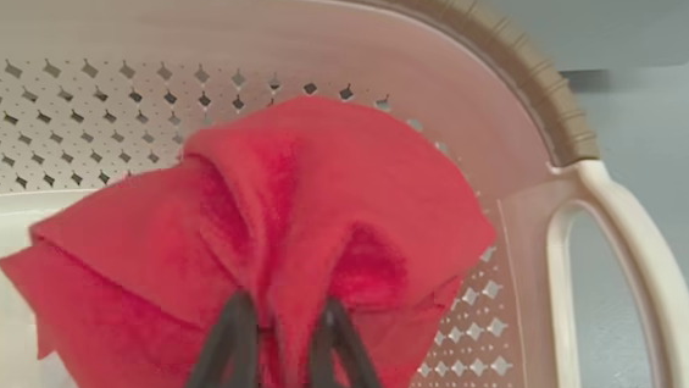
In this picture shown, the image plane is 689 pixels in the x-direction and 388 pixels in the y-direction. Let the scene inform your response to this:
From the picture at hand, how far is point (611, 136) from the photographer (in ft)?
1.042

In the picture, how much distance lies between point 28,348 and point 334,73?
177 millimetres

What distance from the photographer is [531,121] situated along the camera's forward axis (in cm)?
13.9

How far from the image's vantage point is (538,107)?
0.137 meters

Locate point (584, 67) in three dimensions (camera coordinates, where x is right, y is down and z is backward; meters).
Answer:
(0.121, -0.063, -0.312)

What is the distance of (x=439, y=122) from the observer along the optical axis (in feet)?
0.538

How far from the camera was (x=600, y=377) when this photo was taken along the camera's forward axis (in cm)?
28.3

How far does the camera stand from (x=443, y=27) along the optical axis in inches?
5.86

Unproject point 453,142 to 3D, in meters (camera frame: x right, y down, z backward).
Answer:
(0.029, -0.013, -0.162)

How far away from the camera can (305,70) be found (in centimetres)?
17.8

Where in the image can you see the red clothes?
(327,205)

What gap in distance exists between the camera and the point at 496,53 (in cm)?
14.3
